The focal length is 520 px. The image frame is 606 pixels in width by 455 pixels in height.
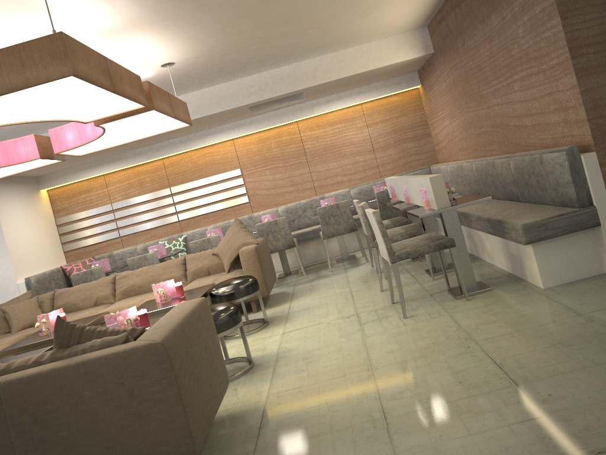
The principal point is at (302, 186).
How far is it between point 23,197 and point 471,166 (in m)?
5.78

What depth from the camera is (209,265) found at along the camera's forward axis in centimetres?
543

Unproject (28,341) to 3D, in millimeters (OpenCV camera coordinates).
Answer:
(-2265, 1278, 4311)

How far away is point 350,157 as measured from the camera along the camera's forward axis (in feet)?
24.8

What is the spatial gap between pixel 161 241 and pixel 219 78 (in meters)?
2.71

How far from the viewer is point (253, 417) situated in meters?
2.63

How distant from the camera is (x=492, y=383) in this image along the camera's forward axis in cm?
231

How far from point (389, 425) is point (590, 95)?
2.38 m

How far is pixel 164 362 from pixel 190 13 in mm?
2689

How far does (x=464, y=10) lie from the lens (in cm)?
487

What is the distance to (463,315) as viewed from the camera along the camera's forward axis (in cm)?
331

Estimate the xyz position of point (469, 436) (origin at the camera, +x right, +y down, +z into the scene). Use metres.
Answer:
(0.62, 0.93, 1.94)

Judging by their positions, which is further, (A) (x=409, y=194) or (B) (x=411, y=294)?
(A) (x=409, y=194)

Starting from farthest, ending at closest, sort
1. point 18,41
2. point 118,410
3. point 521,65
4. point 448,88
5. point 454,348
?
point 448,88 > point 521,65 > point 18,41 > point 454,348 > point 118,410

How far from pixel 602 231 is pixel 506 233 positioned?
577 mm

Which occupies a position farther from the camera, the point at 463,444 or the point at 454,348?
the point at 454,348

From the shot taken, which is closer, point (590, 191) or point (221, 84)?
point (590, 191)

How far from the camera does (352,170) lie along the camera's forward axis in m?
7.57

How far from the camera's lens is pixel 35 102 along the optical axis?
294 centimetres

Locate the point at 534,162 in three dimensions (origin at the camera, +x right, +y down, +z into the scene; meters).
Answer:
(1.68, -0.18, 3.79)

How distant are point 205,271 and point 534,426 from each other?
4.00m

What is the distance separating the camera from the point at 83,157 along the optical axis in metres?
6.99

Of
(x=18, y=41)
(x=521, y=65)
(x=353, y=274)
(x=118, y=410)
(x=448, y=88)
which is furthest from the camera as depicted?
(x=448, y=88)
